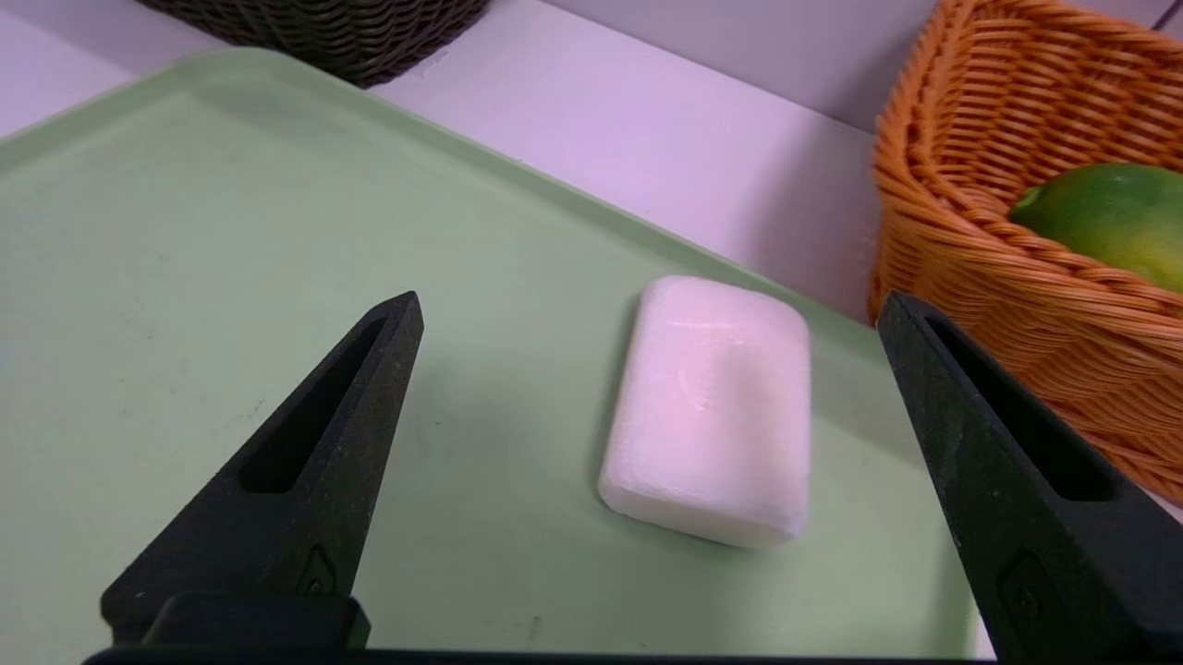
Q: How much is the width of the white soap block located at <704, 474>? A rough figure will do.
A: 6 cm.
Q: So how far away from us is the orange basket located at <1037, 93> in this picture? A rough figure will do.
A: 27 cm.
